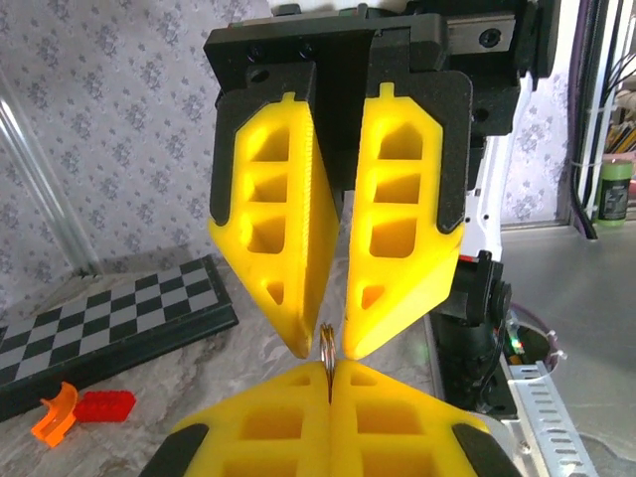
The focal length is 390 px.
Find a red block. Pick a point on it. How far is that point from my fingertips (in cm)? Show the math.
Where the fingertips would meet: at (328, 385), depth ≈ 9.3 cm
Red block: at (100, 406), depth ≈ 47.8 cm
Ahead = object depth − fingertip depth = 47.8 − 9.3 = 38.5 cm
Right of the fingertips ≈ -27.6 cm
Down from the fingertips ≈ 17.3 cm
Distance = √(ahead² + right² + down²) = √(38.5² + (-27.6)² + 17.3²) = 50.4 cm
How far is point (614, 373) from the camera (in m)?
0.428
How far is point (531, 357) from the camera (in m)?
0.468
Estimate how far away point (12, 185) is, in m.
0.749
